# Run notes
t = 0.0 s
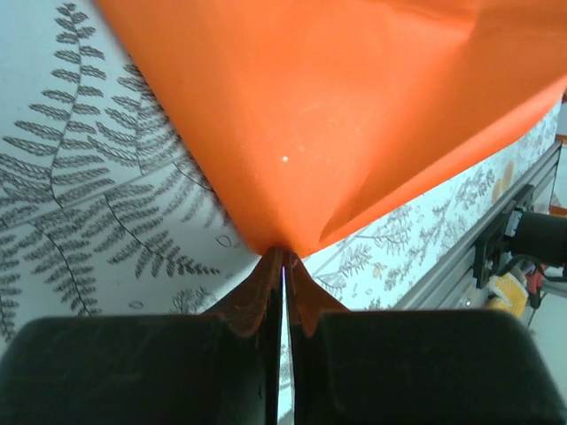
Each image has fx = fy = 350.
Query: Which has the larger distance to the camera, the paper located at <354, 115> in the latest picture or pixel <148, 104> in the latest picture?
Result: paper located at <354, 115> in the latest picture
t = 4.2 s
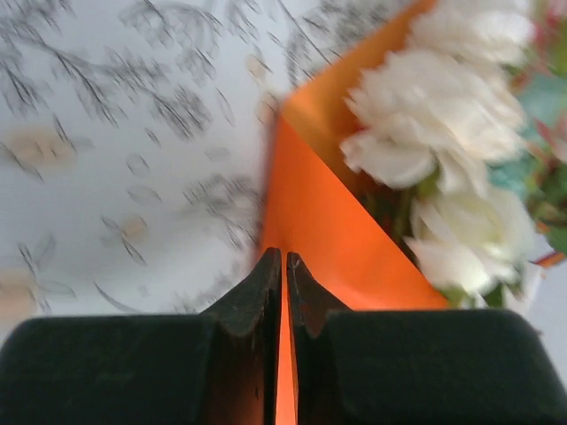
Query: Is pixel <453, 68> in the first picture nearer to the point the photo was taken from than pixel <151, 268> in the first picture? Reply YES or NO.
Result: NO
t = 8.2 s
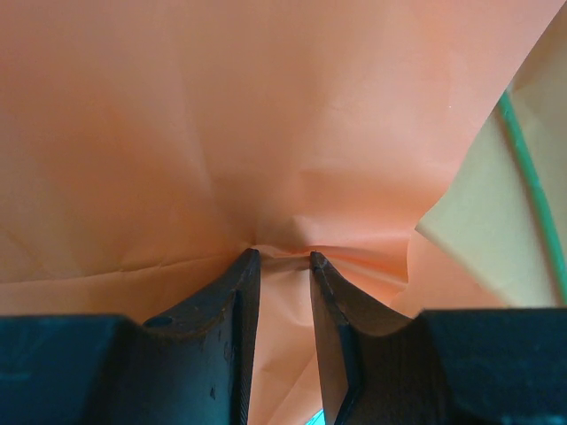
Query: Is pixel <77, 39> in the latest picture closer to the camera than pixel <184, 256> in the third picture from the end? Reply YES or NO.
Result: YES
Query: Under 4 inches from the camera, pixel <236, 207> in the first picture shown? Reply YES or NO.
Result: NO
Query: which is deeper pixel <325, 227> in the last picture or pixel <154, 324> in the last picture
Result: pixel <325, 227> in the last picture
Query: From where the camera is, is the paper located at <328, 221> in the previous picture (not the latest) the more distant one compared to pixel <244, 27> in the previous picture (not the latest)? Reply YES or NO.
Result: YES
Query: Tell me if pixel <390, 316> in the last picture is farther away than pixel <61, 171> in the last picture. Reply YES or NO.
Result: NO
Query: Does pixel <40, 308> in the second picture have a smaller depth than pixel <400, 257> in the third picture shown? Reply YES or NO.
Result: YES
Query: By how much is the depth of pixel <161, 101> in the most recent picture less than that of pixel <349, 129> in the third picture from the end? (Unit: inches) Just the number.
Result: 1.7
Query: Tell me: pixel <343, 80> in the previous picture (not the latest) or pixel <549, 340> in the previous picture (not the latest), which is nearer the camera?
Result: pixel <343, 80> in the previous picture (not the latest)
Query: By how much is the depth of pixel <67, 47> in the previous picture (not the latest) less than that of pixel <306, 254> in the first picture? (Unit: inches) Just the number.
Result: 2.5
